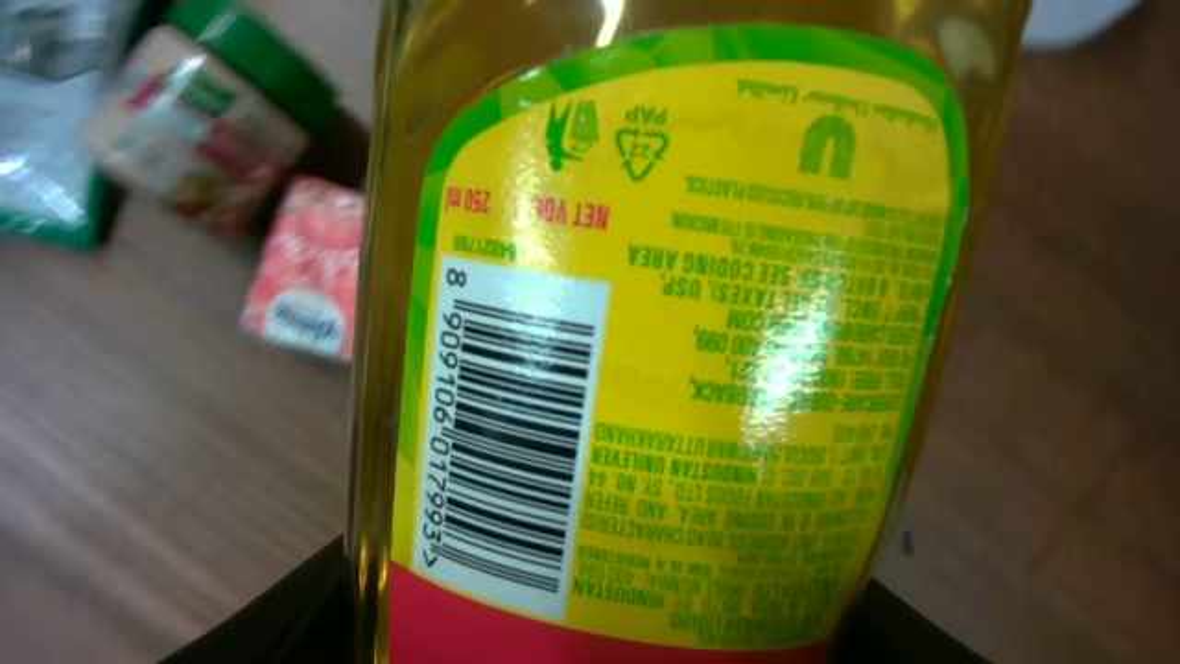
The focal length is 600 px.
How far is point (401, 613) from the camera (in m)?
0.063
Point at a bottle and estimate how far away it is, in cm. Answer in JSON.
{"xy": [683, 176], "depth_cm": 5.2}
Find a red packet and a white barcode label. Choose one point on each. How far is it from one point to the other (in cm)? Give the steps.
Red packet: pixel (301, 301), depth ≈ 26.2 cm
White barcode label: pixel (522, 316), depth ≈ 5.4 cm
Gap in the image plane ≈ 11.9 cm
Depth gap = 26.2 - 5.4 = 20.8 cm
Distance = √(gap in the image plane² + depth gap²) = √(11.9² + 20.8²) = 24.0 cm
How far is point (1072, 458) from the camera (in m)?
0.303
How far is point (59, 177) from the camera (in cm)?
27.2
